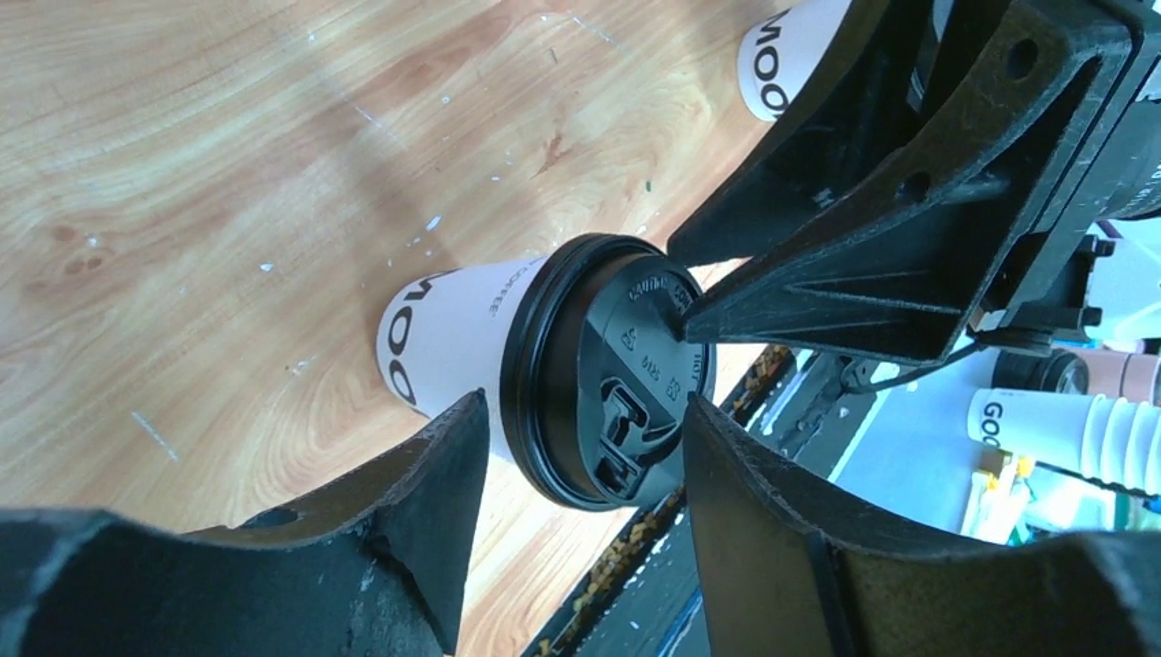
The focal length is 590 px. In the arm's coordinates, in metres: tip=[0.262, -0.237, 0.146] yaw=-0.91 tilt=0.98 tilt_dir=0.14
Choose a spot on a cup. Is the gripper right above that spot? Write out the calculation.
Cup: at (549, 329)
Going straight down, the gripper lands at: (584, 403)
Error right in the picture ≈ -0.002 m
Error up in the picture ≈ 0.018 m
Picture right, in the arm's axes = (cos(yaw), sin(yaw)) = (cos(-0.91), sin(-0.91)) = (0.614, -0.790)
Picture up, in the arm's axes = (-sin(yaw), cos(yaw)) = (0.790, 0.614)
Move = error right × picture right + error up × picture up = -0.002 × (0.614, -0.790) + 0.018 × (0.790, 0.614) = (0.013, 0.013) m
Goal = tip + move = (0.262, -0.237) + (0.013, 0.013) = (0.275, -0.224) m
Length of the move = √(0.013² + 0.013²) = 0.018 m
Lined up (within 0.02 m)? 0.018 < 0.02, so yes
